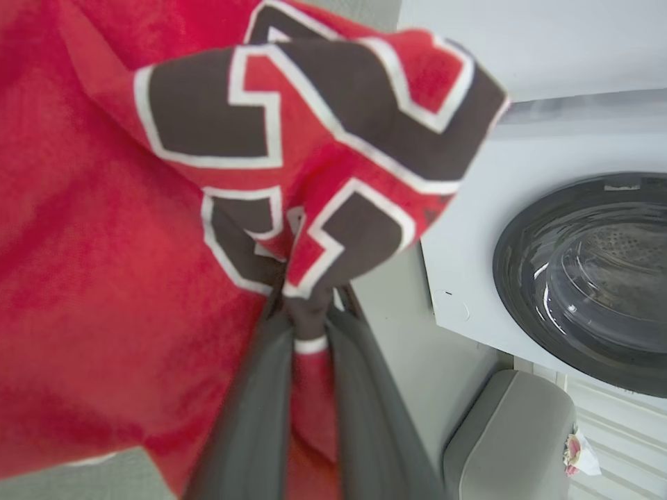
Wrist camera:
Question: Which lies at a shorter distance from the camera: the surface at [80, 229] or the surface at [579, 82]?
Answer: Going with the surface at [80, 229].

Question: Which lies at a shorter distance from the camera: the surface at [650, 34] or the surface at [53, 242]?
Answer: Going with the surface at [53, 242].

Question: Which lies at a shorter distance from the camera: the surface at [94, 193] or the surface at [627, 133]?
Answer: Going with the surface at [94, 193].

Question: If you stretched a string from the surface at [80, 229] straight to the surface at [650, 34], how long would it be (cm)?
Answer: Somewhere around 62.3 centimetres.

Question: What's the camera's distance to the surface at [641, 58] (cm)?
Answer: I'd estimate 43.9 centimetres.

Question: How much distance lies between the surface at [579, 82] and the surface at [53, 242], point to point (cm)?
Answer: Estimated: 61.4 centimetres.

